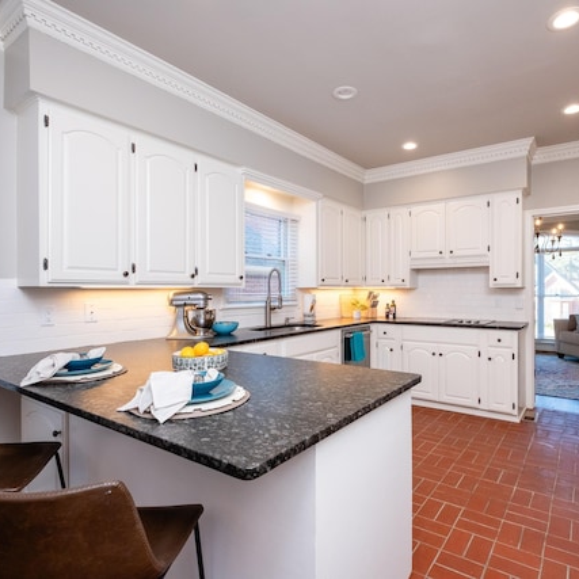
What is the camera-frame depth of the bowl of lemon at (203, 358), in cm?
163.2
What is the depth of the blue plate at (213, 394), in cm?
128.9
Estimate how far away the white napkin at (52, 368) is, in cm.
153.1
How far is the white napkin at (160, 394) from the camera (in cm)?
115.3
